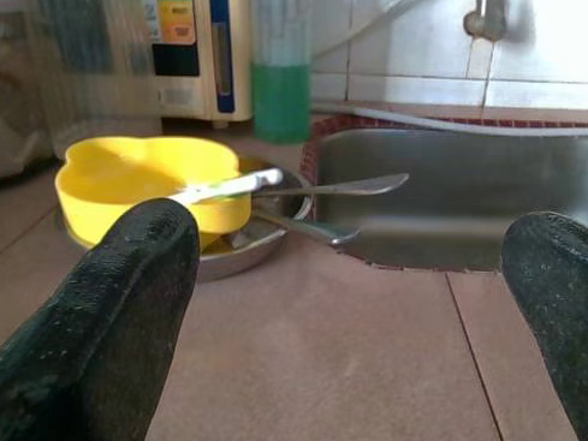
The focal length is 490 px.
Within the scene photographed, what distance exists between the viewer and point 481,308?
0.268 m

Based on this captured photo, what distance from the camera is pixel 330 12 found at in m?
0.602

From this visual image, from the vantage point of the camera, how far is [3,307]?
271 mm

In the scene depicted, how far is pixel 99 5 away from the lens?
36.3 centimetres

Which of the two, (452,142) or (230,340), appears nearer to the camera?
(230,340)

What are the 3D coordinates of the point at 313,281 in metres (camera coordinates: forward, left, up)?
(0.290, -0.012, -0.037)

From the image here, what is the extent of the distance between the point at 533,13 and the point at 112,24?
509mm

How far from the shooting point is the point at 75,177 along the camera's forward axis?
0.303 meters

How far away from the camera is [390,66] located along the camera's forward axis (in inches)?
24.73

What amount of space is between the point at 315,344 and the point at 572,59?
0.582 meters

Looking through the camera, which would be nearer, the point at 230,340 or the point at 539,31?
the point at 230,340

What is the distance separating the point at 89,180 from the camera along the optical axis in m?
0.313

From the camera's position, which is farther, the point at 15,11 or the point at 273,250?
the point at 15,11

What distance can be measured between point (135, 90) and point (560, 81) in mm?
546

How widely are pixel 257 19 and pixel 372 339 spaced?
0.325 m

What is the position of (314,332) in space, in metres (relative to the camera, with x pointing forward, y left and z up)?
(0.252, -0.011, -0.058)

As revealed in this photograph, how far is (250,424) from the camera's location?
20.5cm

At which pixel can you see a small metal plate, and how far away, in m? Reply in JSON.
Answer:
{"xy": [250, 252], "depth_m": 0.287}
